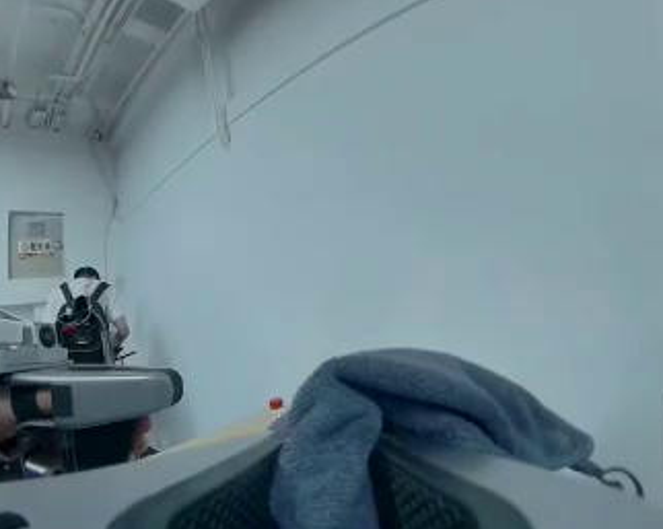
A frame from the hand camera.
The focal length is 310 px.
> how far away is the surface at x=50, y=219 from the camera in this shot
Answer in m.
Maybe 2.1 m.
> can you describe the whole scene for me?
a blue-grey towel with a hanging loop is draped over something pale with dark mesh-like parts, right up close to the camera. behind it is a big plain wall, with pipes along the ceiling at the upper left. on the left there's some silver and black equipment, and a person wearing a backpack stands farther back near a grey panel on the wall.
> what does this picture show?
a blue-grey towel lies in the foreground of a plain-walled room, with a person wearing a backpack in the background on the left.
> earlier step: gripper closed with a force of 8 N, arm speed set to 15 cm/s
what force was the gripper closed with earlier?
it was closed with a force of 8 N.
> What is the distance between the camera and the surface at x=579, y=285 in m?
Roughly 0.7 m.
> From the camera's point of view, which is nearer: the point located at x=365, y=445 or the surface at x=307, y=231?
the point located at x=365, y=445
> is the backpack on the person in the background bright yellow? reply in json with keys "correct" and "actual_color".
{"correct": false, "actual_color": "black"}
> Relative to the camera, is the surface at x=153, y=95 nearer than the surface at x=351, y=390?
No
